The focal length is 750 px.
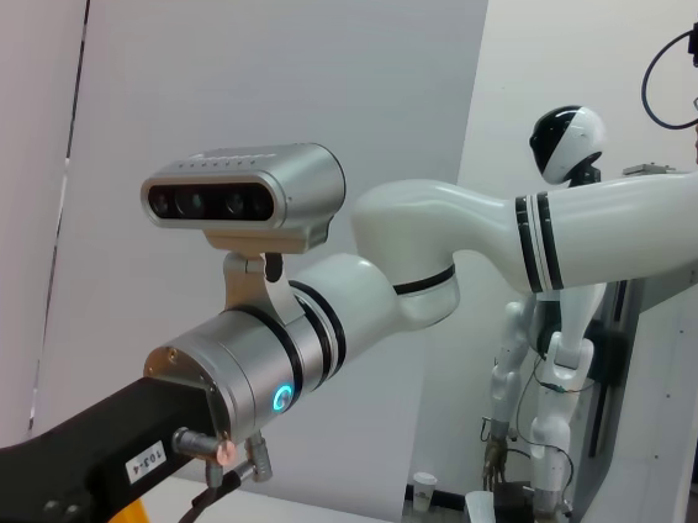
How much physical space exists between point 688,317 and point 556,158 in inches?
21.59

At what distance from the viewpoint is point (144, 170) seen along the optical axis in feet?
2.54

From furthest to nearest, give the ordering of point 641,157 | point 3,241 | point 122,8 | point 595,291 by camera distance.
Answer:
point 641,157
point 595,291
point 122,8
point 3,241

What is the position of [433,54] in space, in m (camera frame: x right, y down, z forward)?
(0.084, -0.207, 0.755)

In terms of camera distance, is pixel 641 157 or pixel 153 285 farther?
pixel 641 157

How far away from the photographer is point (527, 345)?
235.0 centimetres

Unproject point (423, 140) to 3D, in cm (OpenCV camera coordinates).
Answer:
(7.5, -12.3, 75.9)

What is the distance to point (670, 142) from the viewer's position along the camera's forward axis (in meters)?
2.51

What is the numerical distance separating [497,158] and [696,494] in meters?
1.23

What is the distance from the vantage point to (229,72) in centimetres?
76.7

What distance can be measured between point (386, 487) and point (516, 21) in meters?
2.09

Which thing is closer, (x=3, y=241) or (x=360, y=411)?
(x=3, y=241)

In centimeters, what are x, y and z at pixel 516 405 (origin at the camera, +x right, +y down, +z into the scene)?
(52.3, 45.1, 236.9)

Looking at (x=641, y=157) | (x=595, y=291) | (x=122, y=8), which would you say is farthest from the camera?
(x=641, y=157)

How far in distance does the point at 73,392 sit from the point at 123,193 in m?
0.22

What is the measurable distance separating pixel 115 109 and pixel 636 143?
2125mm

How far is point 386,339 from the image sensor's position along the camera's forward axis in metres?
0.77

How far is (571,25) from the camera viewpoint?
250.6 centimetres

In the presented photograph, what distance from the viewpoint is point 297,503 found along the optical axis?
75.6 centimetres

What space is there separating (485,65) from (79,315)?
2.03 metres

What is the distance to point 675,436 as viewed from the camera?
1.89m

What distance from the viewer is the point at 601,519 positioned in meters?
1.90

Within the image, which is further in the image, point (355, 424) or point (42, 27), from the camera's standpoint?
point (355, 424)
